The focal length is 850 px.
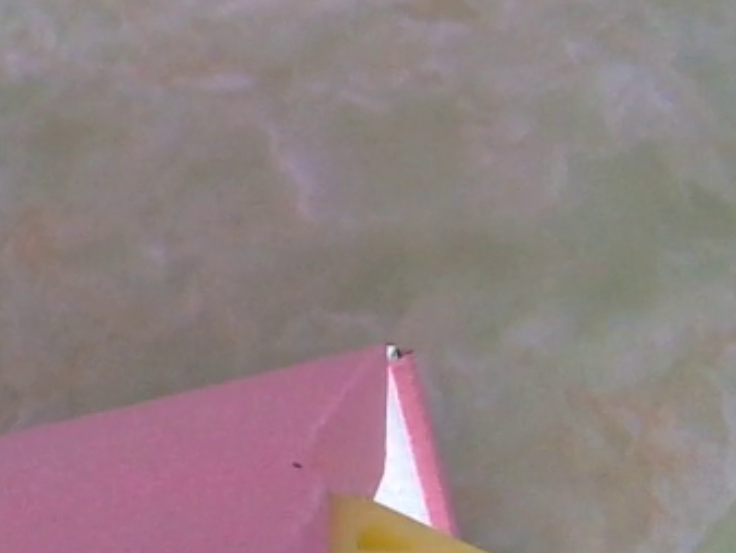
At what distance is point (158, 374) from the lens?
0.903ft

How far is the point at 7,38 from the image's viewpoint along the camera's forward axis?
325mm

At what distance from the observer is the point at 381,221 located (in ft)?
0.93

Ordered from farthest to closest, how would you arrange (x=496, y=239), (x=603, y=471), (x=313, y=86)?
(x=313, y=86) → (x=496, y=239) → (x=603, y=471)

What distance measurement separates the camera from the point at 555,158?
0.935 ft

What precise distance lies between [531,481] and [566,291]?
0.192 feet

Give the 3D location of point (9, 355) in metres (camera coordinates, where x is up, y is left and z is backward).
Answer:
(-0.027, 0.122, -0.283)

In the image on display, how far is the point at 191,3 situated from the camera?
1.052 ft

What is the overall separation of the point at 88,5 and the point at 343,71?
111mm

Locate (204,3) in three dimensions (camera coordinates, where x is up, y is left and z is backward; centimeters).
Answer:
(10.6, 6.4, -32.0)

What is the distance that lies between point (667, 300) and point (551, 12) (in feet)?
0.36

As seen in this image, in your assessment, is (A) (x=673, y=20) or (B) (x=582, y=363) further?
(A) (x=673, y=20)

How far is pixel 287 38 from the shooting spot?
311mm

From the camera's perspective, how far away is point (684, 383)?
0.850 feet

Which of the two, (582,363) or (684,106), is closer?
(582,363)

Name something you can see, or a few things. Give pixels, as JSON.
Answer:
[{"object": "box", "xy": [31, 503]}]

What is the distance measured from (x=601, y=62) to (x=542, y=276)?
3.18 inches

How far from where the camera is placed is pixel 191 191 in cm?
29.5
